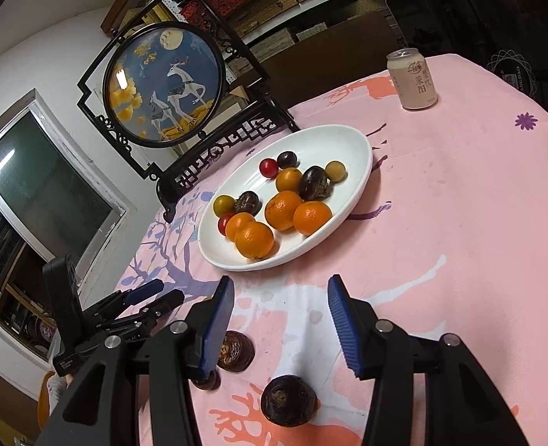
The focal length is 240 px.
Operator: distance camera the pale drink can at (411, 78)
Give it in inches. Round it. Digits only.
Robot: 10
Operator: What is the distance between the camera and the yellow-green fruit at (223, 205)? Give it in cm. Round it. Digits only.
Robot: 34
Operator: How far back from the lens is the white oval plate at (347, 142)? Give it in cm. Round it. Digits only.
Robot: 29
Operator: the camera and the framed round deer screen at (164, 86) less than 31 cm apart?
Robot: No
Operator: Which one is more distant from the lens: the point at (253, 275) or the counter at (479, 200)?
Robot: point at (253, 275)
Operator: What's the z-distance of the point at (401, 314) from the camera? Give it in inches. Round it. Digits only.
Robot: 6
